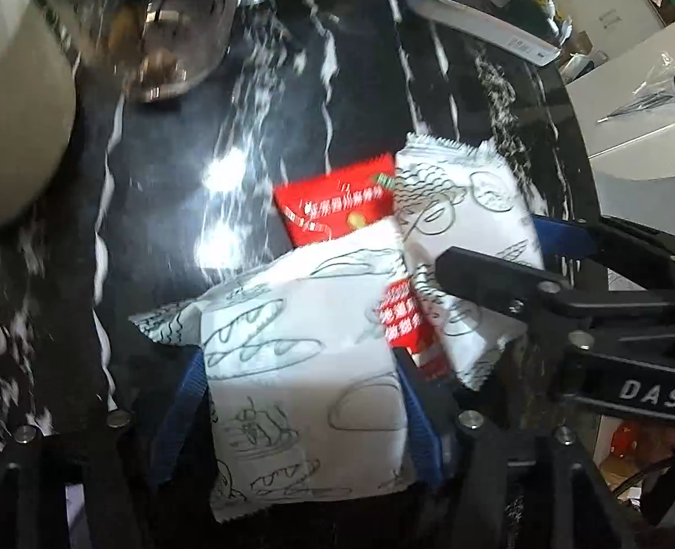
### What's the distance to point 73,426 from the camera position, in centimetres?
10.7 cm

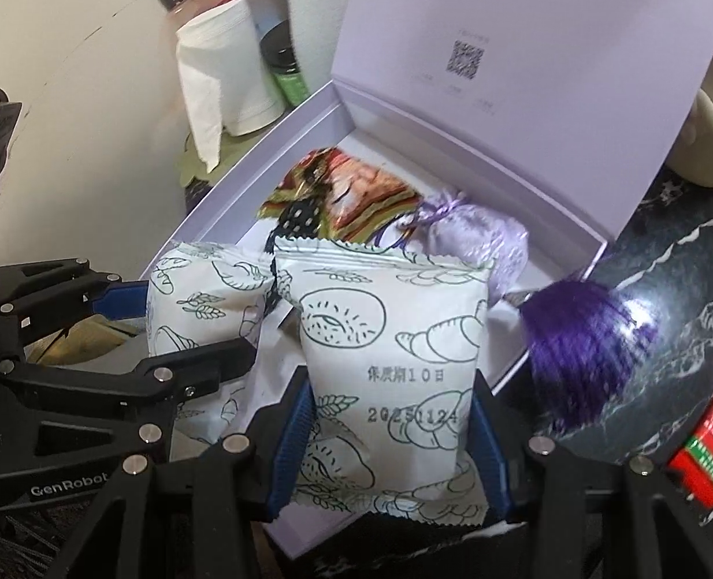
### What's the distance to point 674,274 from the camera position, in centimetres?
16.3 cm

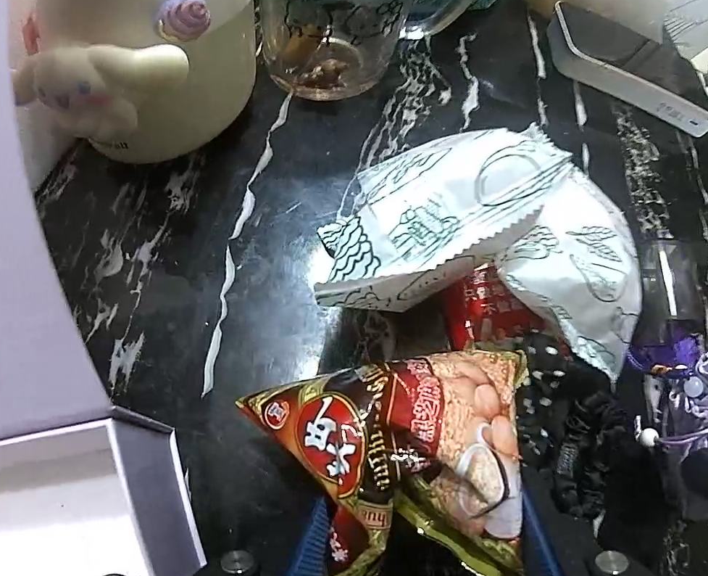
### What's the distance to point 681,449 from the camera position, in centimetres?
12.2 cm

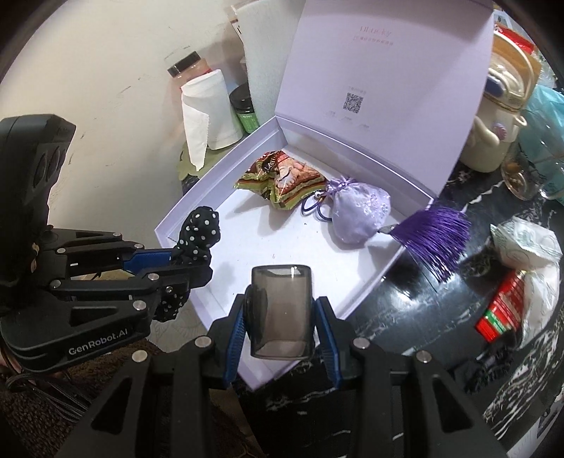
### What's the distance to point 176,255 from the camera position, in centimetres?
13.9 cm

